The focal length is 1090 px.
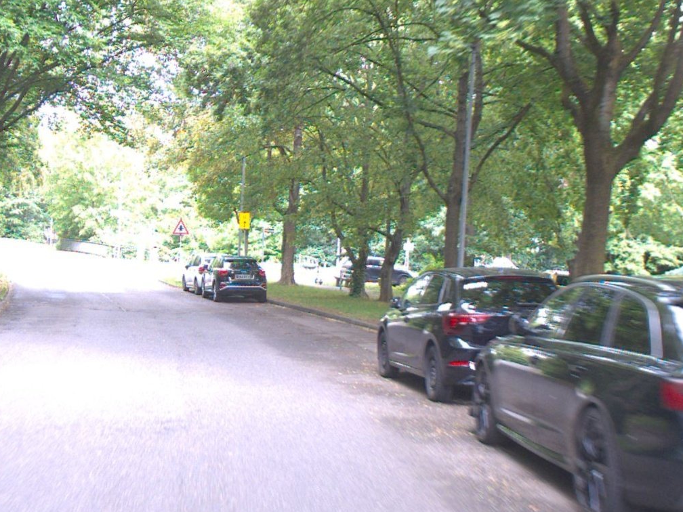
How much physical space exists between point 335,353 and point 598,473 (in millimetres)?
11476

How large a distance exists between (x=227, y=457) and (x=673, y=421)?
12.3 ft

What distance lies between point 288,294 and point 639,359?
34215 mm

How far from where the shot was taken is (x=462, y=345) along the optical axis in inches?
469

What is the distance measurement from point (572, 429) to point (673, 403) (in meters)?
1.50

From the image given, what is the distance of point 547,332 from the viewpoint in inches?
330

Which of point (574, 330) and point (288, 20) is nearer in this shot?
point (574, 330)

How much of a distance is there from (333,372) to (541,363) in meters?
7.27

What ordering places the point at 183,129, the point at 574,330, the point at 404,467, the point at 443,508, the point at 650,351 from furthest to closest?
the point at 183,129 → the point at 404,467 → the point at 574,330 → the point at 443,508 → the point at 650,351

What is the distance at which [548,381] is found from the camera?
306 inches

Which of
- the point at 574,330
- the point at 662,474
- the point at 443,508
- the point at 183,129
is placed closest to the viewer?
the point at 662,474

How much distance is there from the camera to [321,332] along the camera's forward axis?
74.7ft

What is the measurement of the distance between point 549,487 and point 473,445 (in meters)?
1.72

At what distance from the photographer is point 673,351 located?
20.5 ft

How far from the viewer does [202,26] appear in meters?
33.2

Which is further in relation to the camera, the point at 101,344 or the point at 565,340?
the point at 101,344

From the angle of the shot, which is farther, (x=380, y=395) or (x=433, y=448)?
(x=380, y=395)

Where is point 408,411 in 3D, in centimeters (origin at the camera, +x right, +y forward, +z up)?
(69, 1136, -153)

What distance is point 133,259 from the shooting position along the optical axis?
74.7 m

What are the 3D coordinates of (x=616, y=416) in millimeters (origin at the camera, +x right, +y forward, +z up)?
(1627, 6617, -907)

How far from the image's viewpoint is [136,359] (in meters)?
16.7

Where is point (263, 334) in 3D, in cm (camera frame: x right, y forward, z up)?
(-155, 2191, -151)

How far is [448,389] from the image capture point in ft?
39.9
